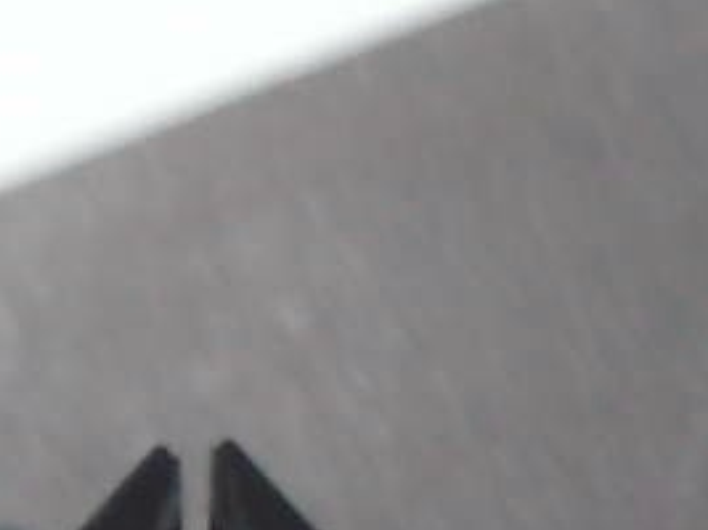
How distant is point [536, 311] from point [19, 102] (cm)? Return JSON.
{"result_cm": 40.3}
Nearer to camera: point [107, 170], or point [144, 274]? Return JSON.
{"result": "point [144, 274]"}
Say whether point [19, 102] is located less than 40 cm from the camera that shot this. Return JSON.
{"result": false}
Farther one, point [536, 311] or point [664, 27]? Return JSON.
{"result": "point [664, 27]"}
How far is point [611, 311] from where the picture was taken (cm)? Return JSON.
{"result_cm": 44.0}
What's the camera depth reading for point [497, 385] (cm)? Return JSON.
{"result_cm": 42.6}
